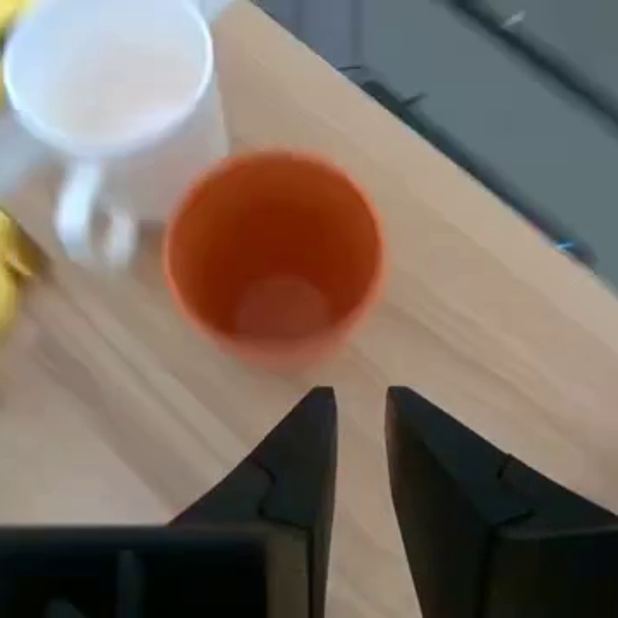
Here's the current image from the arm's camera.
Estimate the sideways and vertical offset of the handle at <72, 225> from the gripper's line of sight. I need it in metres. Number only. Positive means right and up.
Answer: -0.109, +0.009
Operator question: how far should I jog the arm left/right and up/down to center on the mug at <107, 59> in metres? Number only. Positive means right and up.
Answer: -0.104, +0.074
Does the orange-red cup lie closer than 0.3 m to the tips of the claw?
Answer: yep
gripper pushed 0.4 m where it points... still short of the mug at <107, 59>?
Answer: nope
